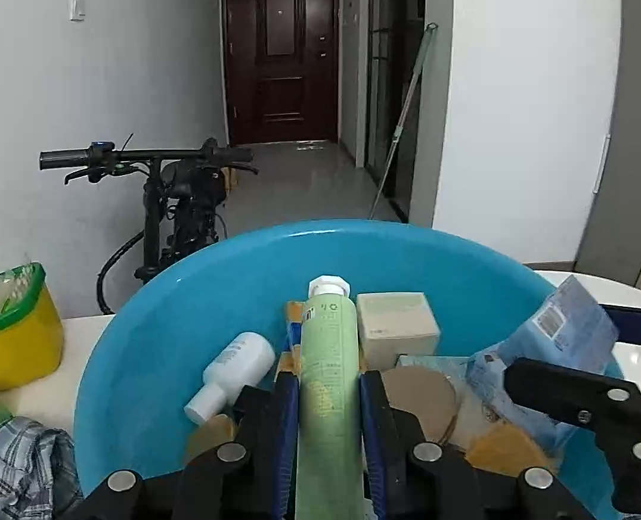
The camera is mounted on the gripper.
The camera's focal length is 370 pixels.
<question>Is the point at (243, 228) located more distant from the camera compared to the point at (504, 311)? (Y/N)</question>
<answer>Y</answer>
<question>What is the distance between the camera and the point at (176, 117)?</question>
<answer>199.0 cm</answer>
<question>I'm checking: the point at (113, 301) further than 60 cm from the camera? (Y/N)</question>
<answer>Y</answer>
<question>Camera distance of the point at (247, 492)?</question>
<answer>6.7 cm</answer>
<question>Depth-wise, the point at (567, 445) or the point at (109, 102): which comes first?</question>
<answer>the point at (567, 445)</answer>
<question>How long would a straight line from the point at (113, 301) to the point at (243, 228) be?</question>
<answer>120.0 cm</answer>
